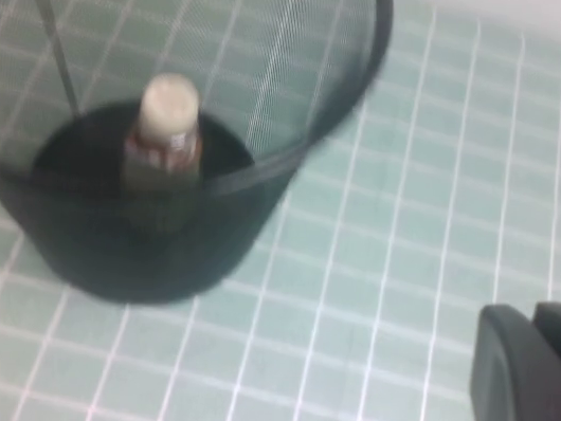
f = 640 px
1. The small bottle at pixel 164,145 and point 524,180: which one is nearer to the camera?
The small bottle at pixel 164,145.
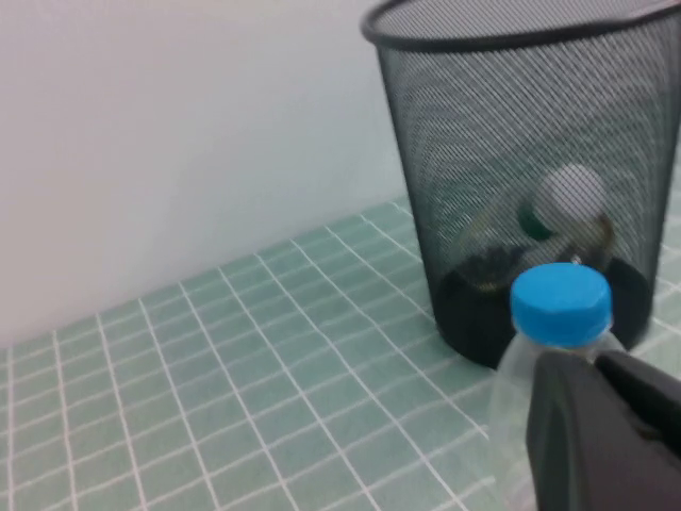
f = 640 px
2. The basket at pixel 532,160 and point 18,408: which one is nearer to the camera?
The basket at pixel 532,160.
